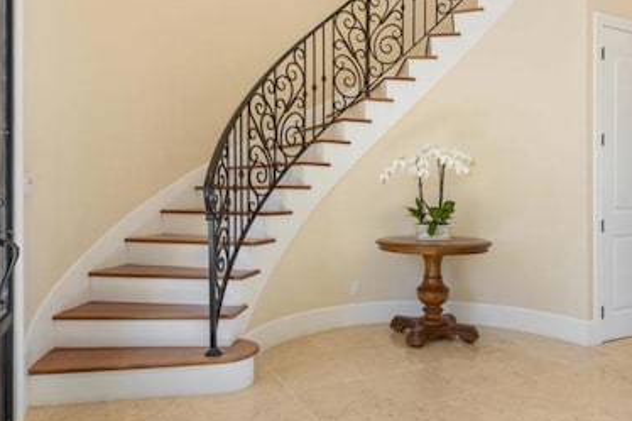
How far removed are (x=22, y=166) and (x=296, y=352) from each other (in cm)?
214

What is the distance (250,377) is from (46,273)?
55.6 inches

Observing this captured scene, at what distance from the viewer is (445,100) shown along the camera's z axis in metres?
4.31

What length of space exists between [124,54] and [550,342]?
4.01 meters

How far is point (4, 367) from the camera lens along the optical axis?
2.57m

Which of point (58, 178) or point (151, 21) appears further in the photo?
point (151, 21)

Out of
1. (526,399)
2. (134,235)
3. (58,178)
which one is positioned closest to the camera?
(526,399)

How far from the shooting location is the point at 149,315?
3252 millimetres

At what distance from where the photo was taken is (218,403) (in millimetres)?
2929

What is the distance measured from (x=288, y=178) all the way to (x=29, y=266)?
6.42 feet

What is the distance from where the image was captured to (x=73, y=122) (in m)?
3.52

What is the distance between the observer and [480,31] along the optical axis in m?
4.20

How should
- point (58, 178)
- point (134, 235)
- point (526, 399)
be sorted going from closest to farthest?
1. point (526, 399)
2. point (58, 178)
3. point (134, 235)

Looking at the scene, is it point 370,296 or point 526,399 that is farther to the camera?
point 370,296

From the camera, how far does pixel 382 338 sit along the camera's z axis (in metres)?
4.02

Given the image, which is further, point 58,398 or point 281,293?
point 281,293

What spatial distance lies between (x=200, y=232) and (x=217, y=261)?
110cm

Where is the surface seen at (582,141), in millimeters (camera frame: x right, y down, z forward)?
(2093, -544, 3725)

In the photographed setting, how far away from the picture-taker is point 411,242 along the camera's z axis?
3803 millimetres

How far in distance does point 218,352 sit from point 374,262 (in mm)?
1752

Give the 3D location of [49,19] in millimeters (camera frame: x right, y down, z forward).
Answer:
(-1651, -1203, 3268)

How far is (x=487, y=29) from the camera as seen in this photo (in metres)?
4.18

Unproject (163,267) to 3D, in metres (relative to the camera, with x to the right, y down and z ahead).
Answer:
(-1.12, 0.42, 3.87)
